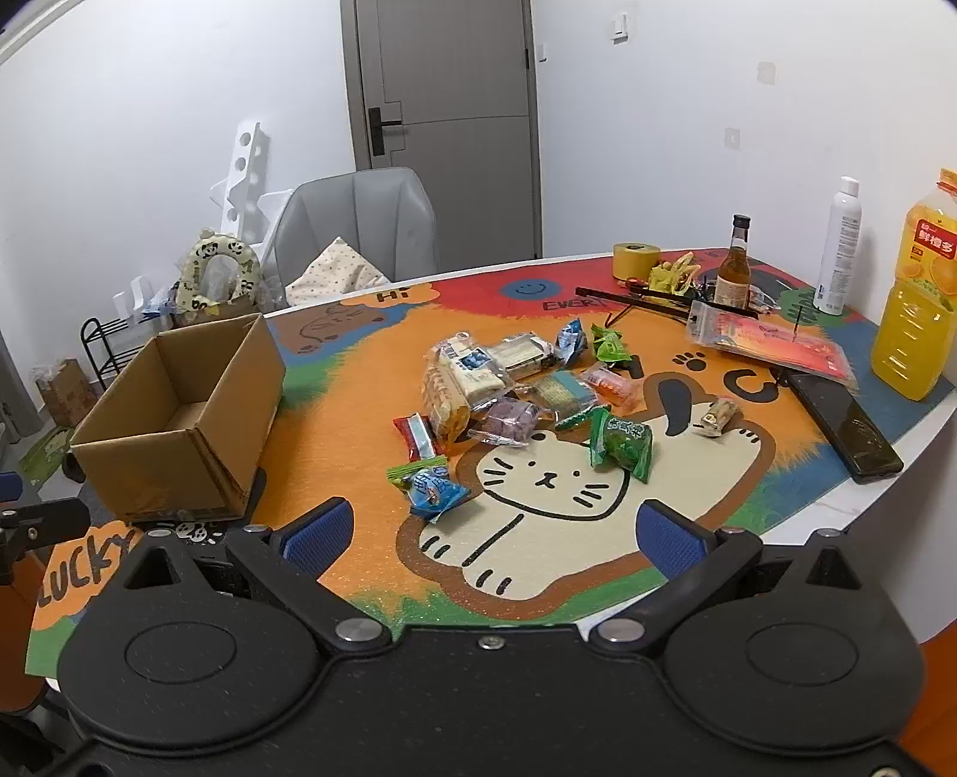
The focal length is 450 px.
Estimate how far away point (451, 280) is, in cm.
74.5
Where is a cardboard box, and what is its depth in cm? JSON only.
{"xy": [177, 433], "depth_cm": 26.4}
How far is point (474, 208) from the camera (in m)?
2.089
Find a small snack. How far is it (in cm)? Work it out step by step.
Pixel: (626, 441)
Opposite edges: (591, 434), (651, 454)
Size in the image = sqrt((651 - 591)**2 + (454 - 434)**2) = 63 px
Real size ~ 5.2 cm
Distance = focal length * real size / size in the image = 450 * 5.2 / 63 = 37.1 cm
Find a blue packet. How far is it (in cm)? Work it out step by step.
Pixel: (569, 343)
Opposite edges: (556, 357), (582, 328)
Size in the image = sqrt((582 - 556)**2 + (357 - 328)**2) = 39 px
Real size ~ 4.4 cm
Distance = focal length * real size / size in the image = 450 * 4.4 / 39 = 50.8 cm
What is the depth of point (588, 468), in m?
0.361
